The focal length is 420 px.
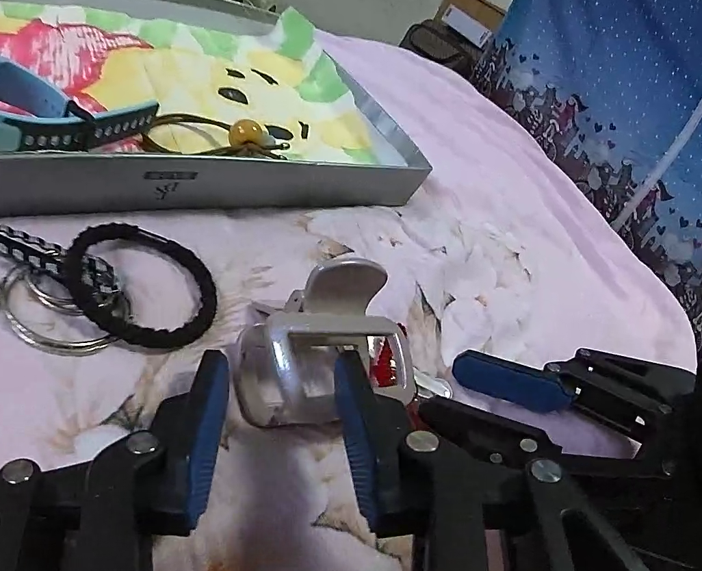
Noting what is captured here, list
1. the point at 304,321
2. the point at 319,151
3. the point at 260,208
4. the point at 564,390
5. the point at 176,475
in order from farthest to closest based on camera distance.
the point at 319,151, the point at 260,208, the point at 564,390, the point at 304,321, the point at 176,475

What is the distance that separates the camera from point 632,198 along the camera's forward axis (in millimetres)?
976

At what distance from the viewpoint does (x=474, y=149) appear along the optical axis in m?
0.443

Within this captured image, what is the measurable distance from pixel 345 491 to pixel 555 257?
1.097 ft

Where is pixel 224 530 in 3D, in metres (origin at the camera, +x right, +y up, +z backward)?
(-0.028, -0.061, -0.088)

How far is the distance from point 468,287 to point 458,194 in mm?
123

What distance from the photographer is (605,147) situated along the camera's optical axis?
1023 millimetres

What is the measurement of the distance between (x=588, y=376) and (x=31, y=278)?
0.226 metres

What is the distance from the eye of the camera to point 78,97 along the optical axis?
7.03 inches

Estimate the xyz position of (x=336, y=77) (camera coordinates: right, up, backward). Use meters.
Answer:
(-0.008, 0.176, -0.327)

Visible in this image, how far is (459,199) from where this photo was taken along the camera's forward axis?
13.27 inches

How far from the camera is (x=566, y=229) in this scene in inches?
17.52

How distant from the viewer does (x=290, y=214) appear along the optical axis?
0.678 feet

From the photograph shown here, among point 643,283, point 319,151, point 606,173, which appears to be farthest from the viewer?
point 606,173

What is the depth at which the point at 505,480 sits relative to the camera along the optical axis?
0.249ft

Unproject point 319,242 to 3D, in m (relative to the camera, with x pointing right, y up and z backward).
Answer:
(-0.015, 0.021, -0.202)

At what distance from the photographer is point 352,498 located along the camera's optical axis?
117 millimetres

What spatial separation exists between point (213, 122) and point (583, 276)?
36.4cm

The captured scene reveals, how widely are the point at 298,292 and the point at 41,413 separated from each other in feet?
0.315

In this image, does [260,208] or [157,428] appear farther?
[260,208]

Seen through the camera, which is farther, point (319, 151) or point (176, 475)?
point (319, 151)

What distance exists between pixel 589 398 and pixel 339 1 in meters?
2.527

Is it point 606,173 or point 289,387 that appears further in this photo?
point 606,173
